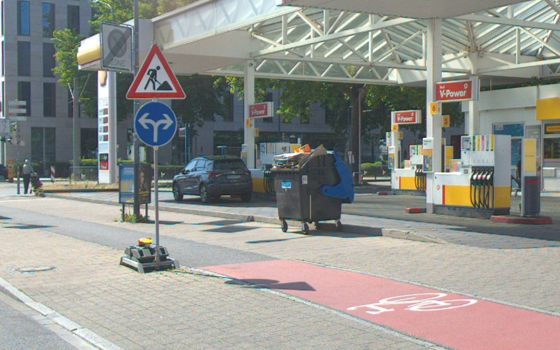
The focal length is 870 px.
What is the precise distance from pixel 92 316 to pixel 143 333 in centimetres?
126

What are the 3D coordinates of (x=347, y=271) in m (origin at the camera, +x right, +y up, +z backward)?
(0.89, -1.21, -11.44)

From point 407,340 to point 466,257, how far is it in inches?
204

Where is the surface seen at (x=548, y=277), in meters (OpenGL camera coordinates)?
(3.23, -1.17, -10.23)

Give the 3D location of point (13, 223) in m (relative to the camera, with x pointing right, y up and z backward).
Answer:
(-6.66, -1.16, -22.32)

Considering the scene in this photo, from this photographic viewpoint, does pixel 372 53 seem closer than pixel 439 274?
No

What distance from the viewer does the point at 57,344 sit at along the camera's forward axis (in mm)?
7848

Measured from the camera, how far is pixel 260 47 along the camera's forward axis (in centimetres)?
3253

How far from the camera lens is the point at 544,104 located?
34.9m

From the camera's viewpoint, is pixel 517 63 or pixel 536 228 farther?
pixel 517 63

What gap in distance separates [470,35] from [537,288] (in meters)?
27.4

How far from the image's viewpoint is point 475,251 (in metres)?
12.8

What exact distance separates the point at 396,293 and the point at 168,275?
3470 millimetres

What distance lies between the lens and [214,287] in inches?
417

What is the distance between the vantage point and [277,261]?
1279 centimetres

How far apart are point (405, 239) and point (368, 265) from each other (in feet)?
9.85

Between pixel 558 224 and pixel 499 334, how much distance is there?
1251 cm

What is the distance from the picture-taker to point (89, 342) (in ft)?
26.4

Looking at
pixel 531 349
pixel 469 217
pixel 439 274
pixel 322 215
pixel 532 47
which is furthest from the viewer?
pixel 532 47

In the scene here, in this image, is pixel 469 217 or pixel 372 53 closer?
pixel 469 217

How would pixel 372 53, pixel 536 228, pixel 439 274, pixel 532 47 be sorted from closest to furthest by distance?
pixel 439 274
pixel 536 228
pixel 372 53
pixel 532 47

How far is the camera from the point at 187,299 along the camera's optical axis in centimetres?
986

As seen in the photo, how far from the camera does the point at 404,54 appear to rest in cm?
4111
